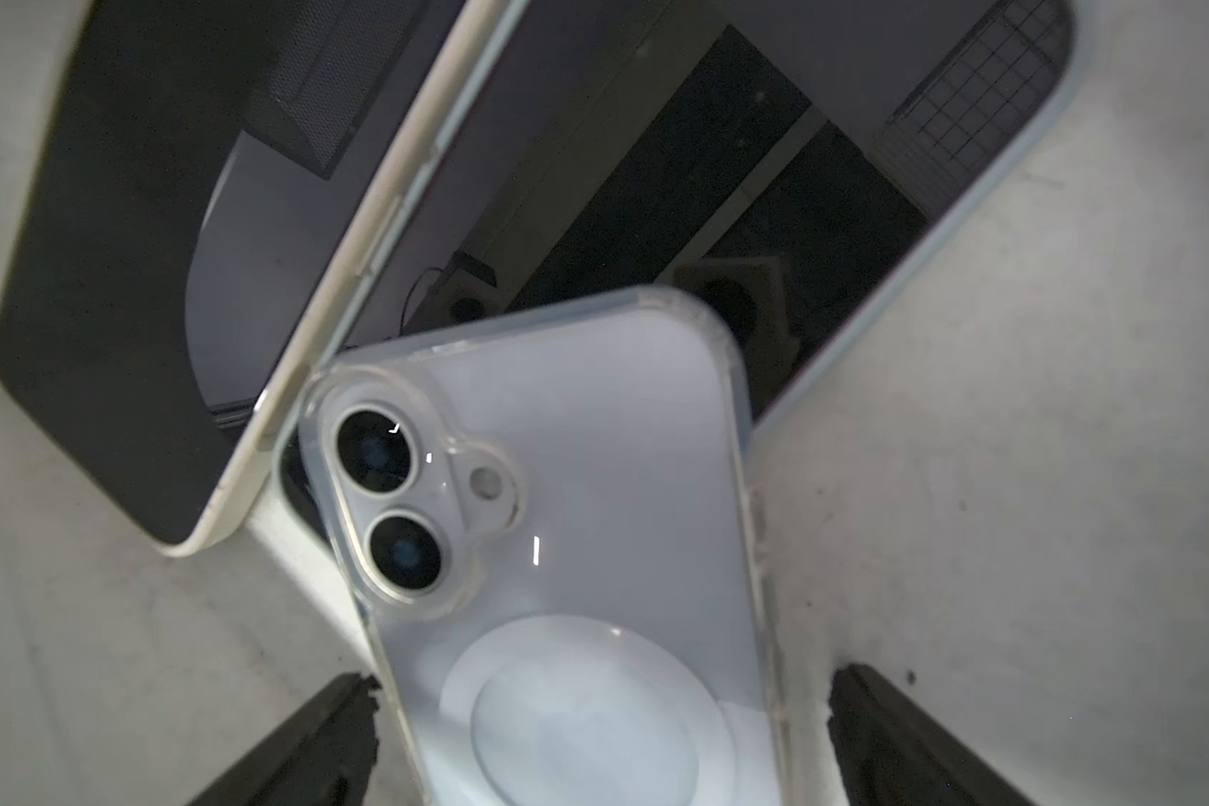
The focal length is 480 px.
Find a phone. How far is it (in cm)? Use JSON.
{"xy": [231, 115], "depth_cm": 9.2}
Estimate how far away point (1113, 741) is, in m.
0.09
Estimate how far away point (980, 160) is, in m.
0.07
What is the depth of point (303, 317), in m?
0.10
